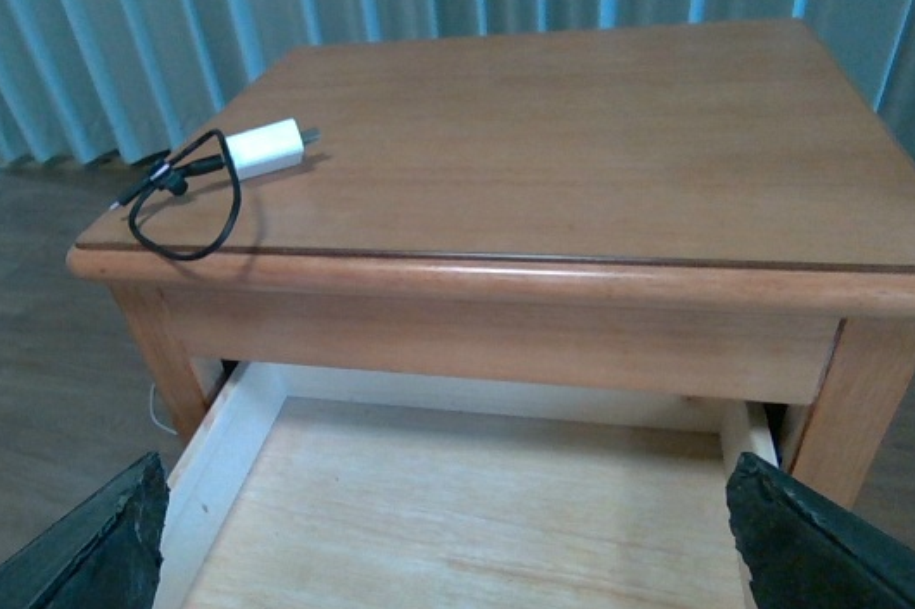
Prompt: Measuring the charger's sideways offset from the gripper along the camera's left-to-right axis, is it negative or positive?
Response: Negative

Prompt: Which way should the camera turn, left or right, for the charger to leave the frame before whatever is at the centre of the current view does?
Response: Right

